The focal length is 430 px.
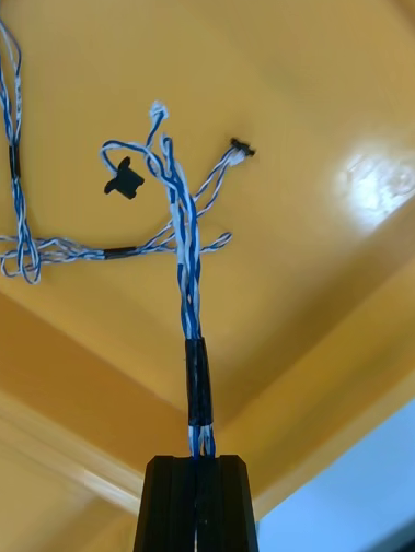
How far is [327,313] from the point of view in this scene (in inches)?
11.16

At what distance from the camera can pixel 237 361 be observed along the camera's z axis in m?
0.296

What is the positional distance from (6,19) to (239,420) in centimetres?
27.8

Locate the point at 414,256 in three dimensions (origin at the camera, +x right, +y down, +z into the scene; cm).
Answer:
(12.8, -1.2, 27.0)

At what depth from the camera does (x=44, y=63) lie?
0.692ft

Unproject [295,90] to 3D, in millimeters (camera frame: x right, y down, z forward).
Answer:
(46, -99, 225)

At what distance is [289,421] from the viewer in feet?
0.891

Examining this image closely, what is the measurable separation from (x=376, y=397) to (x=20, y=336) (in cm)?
20.3

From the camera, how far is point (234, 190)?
24.6cm

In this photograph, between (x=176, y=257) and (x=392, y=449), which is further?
(x=392, y=449)

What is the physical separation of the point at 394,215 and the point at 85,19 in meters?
0.201

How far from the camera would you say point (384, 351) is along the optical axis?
9.73 inches

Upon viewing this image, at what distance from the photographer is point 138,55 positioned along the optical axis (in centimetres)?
21.3

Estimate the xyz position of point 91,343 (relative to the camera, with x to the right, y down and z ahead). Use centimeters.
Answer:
(-7.6, 4.4, 28.3)

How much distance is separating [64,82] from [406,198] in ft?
0.663

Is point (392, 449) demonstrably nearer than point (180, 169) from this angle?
No

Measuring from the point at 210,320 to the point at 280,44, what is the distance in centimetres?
16.5

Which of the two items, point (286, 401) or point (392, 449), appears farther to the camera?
point (392, 449)

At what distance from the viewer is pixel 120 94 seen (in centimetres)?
22.0

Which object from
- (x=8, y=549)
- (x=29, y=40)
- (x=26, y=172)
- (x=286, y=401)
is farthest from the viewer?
(x=8, y=549)

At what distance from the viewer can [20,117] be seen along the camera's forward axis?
220 millimetres

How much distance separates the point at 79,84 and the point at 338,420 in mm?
228

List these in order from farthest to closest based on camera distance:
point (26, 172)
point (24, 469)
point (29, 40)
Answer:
point (24, 469) → point (26, 172) → point (29, 40)
